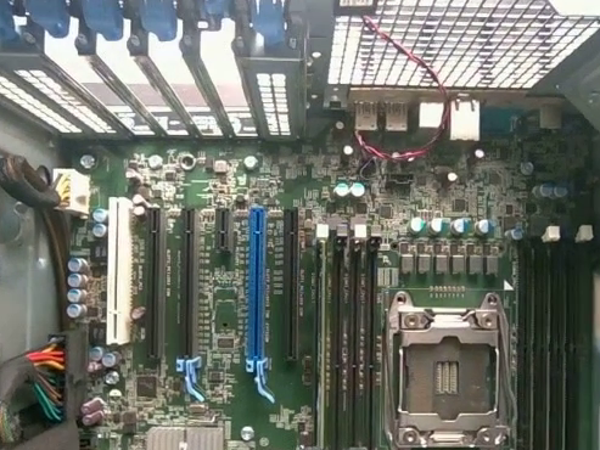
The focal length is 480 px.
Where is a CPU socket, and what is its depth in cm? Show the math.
Pixel: (448, 389)
Edges: (447, 308), (447, 446)
Span in the image = 446 - 308 = 138 px
True span ≈ 8.4 cm
Distance from the camera = focal length · true span / span in the image = 480 · 8.4 / 138 = 29.2 cm
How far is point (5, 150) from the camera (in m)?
0.24
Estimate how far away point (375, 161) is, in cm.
28.9
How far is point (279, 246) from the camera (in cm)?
29.6
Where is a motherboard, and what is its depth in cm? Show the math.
Pixel: (280, 299)
Edges: (87, 329), (570, 326)
Span in the image = √((570 - 87)² + (329 - 326)²) = 483 px
True span ≈ 29.8 cm
Distance from the camera = focal length · true span / span in the image = 480 · 29.8 / 483 = 29.6 cm
